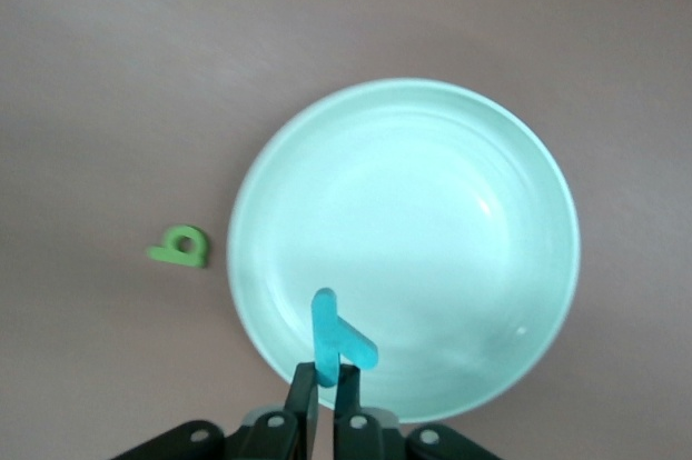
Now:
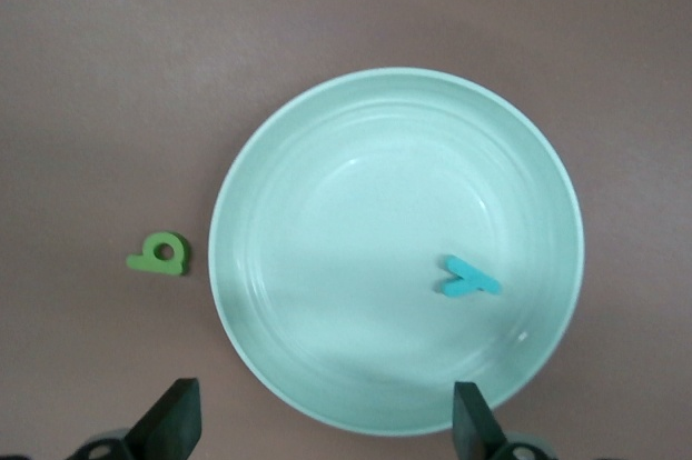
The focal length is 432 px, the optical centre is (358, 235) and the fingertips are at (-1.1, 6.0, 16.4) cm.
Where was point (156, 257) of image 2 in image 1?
[176, 249]
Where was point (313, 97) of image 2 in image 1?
[334, 103]
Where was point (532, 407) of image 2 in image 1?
[525, 403]
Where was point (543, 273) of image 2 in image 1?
[539, 276]
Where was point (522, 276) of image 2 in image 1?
[520, 277]
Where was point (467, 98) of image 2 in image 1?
[476, 109]
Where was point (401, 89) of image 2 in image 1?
[415, 99]
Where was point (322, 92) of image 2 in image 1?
[342, 99]
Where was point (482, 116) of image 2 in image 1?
[489, 126]
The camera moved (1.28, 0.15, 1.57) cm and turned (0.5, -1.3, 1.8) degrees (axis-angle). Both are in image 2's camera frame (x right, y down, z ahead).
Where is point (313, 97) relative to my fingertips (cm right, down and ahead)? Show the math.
Match in image 1: (334, 103)
Lens distortion: small
Without the rotation = (334, 103) rotated by (-0.5, 1.3, -1.8) degrees = (340, 108)
Parallax in x = 340 − 313 = 27 px
Pixels from centre = 340 − 358 = -18 px
Depth = (focal length × move right − pixels from centre × move ahead) ÷ parallax = (432 × 1.28 − (-18) × 1.57) ÷ 27 = (552.96 − (-28.26)) ÷ 27 = 581.22 ÷ 27 = 21.5 cm
Right of the camera = (x − centre x) × depth ÷ focal length = (313 − 358) × 21.5 ÷ 432 = -2.2 cm
Down from the camera = (y − centre y) × depth ÷ focal length = (97 − 235) × 21.5 ÷ 432 = -6.9 cm
Offset = (right, down, depth) − fingertips = (-2.2, -6.9, 21.5) − (-1.1, 6.0, 16.4) = (-1.1, -12.9, 5.1) cm
If I closed now, would that point be between the fingertips? no
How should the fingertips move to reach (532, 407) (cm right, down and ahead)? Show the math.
Match in image 1: (525, 403)
Lens distortion: small
Without the rotation = (525, 403) rotated by (-0.5, 1.3, -1.8) degrees = (542, 403)
Parallax in x = 542 − 532 = 10 px
Pixels from centre = 542 − 358 = 184 px
Depth = (focal length × move right − pixels from centre × move ahead) ÷ parallax = (432 × 1.28 − 184 × 1.57) ÷ 10 = (552.96 − 288.88) ÷ 10 = 264.08 ÷ 10 = 26.4 cm
Right of the camera = (x − centre x) × depth ÷ focal length = (532 − 358) × 26.4 ÷ 432 = 10.6 cm
Down from the camera = (y − centre y) × depth ÷ focal length = (407 − 235) × 26.4 ÷ 432 = 10.5 cm
Offset = (right, down, depth) − fingertips = (10.6, 10.5, 26.4) − (-1.1, 6.0, 16.4) = (11.7, 4.5, 10.0) cm
If I closed now, would that point be between the fingertips? no
